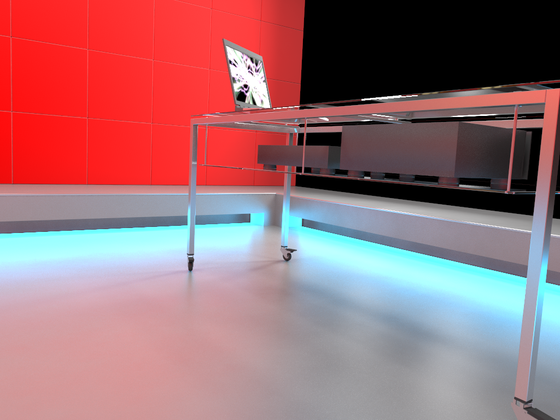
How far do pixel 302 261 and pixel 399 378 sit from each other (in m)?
1.33

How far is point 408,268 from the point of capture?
2.46m

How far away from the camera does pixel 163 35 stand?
3894 millimetres

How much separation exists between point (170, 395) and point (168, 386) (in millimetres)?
44

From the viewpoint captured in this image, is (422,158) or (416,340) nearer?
(422,158)

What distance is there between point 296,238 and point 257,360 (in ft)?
6.42

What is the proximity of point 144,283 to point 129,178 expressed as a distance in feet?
6.92

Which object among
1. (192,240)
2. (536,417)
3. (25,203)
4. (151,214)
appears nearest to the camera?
(536,417)

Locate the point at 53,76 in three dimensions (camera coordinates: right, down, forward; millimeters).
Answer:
(-1617, -956, 3467)

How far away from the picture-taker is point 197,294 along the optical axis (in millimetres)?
1820

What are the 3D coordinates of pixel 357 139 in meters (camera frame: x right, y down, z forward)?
(0.24, -0.22, 1.52)

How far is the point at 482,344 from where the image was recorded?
1.45 m

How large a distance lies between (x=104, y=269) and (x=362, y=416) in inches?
58.2

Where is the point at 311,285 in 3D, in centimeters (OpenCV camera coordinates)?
(13, 32, 203)

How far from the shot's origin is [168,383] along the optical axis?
1.11 metres

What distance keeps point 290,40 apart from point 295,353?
386 cm

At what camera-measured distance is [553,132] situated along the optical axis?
892mm

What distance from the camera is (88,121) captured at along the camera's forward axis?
364 centimetres

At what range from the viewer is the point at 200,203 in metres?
3.37

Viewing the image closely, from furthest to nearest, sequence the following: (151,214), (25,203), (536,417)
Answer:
(151,214)
(25,203)
(536,417)

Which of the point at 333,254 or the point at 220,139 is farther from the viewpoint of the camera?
the point at 220,139

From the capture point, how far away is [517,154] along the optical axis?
1404mm

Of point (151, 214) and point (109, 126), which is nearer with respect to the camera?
point (151, 214)
